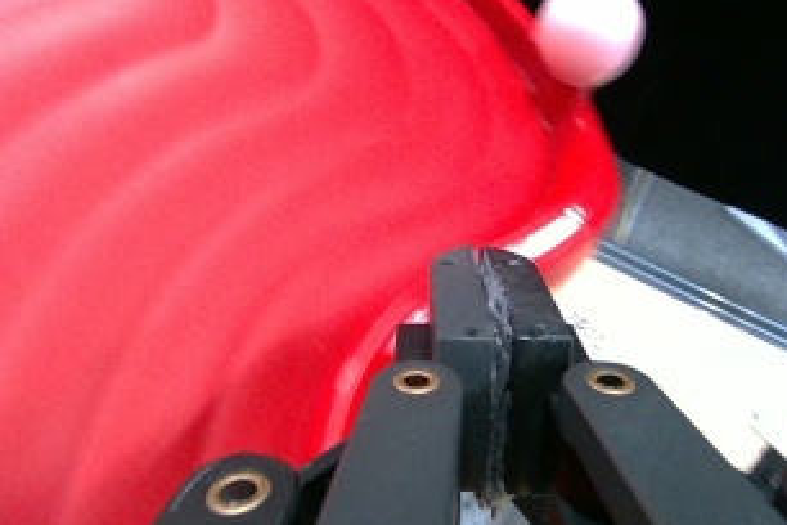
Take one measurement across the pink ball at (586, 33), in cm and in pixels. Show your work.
Real span ≈ 3.2 cm
Edges: (536, 33), (641, 33)
Apparent span = 641 - 536 = 105 px
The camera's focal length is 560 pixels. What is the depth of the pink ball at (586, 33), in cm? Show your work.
Depth = focal length × real span / apparent span = 560 × 3.2 / 105 = 17.1 cm
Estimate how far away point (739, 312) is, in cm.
129.7
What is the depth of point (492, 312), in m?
0.090
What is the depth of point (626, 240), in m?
1.413
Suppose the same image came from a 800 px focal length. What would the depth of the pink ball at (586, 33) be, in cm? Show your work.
Depth = focal length × real span / apparent span = 800 × 3.2 / 105 = 24.4 cm
